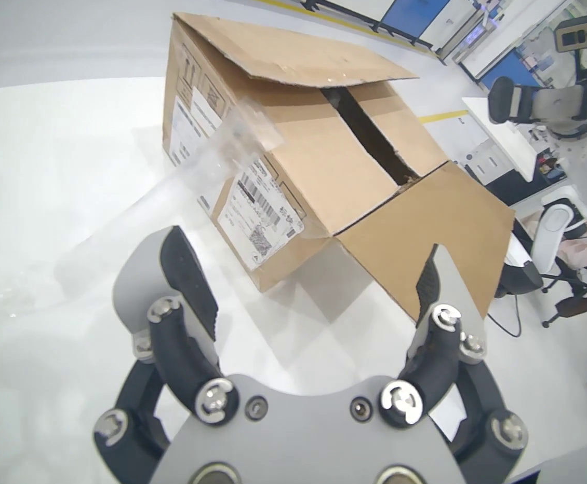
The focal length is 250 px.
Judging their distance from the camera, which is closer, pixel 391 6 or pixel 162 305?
pixel 162 305

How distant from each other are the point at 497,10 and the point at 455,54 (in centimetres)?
97.2

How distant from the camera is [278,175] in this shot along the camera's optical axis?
192mm

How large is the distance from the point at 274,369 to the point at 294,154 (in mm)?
231

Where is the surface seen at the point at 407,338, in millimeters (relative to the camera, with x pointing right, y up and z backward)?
(180, -154, -386)

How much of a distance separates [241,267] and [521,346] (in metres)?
2.31

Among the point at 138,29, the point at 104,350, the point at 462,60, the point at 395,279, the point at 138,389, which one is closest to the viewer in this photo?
the point at 138,389

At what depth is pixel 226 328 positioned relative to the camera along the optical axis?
0.28 metres

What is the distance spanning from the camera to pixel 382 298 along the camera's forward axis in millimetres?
400

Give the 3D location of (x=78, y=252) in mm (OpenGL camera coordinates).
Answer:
(-210, -10, -245)

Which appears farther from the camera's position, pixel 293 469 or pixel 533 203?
pixel 533 203

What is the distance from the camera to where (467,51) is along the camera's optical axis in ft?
14.38

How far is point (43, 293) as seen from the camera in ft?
0.72

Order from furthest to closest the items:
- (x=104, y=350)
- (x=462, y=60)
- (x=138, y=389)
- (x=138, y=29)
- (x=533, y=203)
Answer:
(x=462, y=60) → (x=533, y=203) → (x=138, y=29) → (x=104, y=350) → (x=138, y=389)

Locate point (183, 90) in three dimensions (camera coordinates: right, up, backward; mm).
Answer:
(-105, 145, -232)

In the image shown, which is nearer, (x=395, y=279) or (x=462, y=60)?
(x=395, y=279)

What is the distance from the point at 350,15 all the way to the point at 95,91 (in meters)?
3.57

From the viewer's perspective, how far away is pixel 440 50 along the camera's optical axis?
424.0 centimetres

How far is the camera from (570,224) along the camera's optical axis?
1351 millimetres

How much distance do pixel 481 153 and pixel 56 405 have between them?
8.745 ft

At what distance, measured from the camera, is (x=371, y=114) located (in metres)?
0.30

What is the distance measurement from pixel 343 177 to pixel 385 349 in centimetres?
27.7

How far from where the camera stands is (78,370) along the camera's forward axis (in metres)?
0.21
